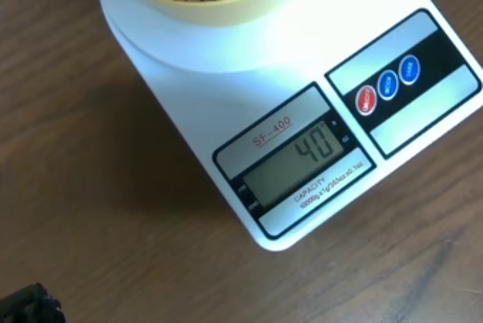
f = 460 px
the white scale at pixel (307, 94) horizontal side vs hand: right
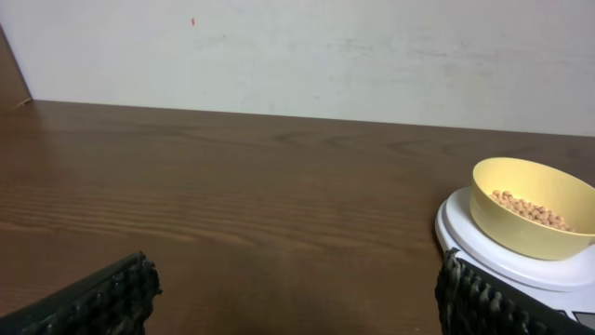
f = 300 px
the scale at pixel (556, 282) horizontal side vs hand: right
